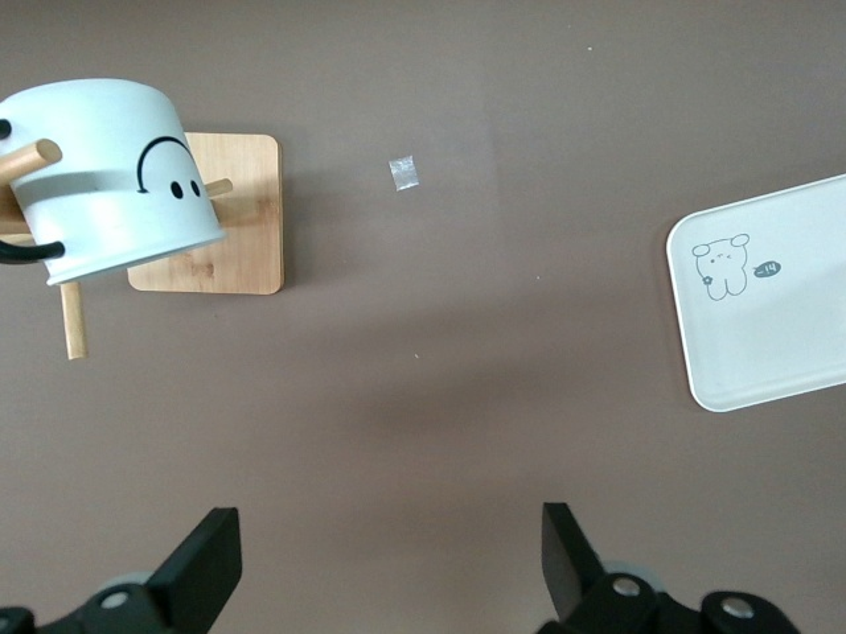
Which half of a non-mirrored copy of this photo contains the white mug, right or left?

Left.

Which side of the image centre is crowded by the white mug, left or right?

Left.

